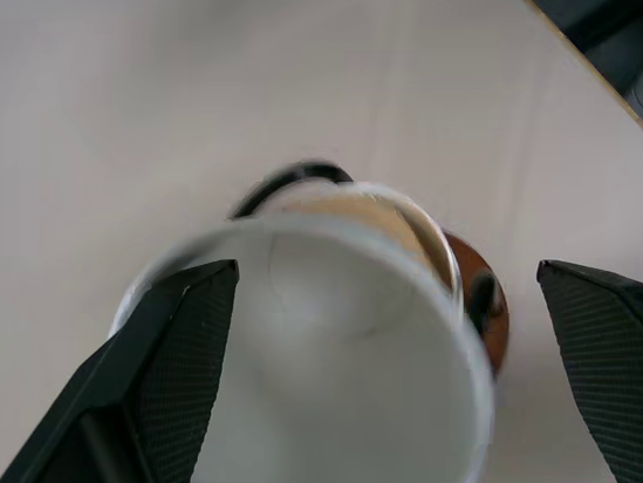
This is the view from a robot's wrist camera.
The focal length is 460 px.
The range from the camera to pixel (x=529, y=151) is 25.2cm.
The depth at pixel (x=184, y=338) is 7.3cm.
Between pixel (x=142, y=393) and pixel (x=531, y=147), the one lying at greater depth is pixel (x=531, y=147).
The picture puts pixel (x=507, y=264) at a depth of 23.9cm.
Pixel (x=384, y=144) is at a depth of 27.8cm.
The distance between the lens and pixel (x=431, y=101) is 27.6cm.
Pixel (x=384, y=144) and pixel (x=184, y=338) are 22.6cm apart.
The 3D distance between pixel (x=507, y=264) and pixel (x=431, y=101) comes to 10.8cm.
